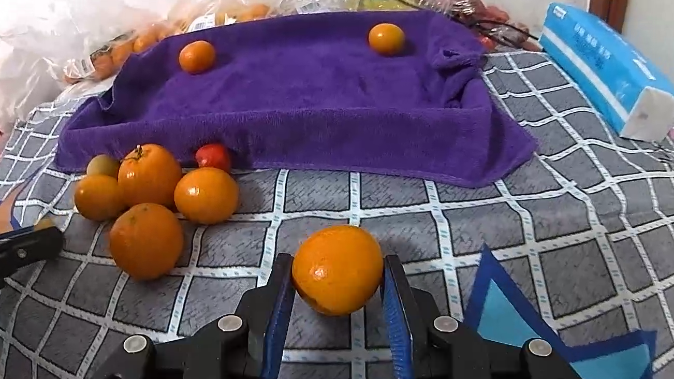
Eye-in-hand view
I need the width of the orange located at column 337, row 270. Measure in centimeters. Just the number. 3.0
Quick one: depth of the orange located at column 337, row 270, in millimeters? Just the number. 101
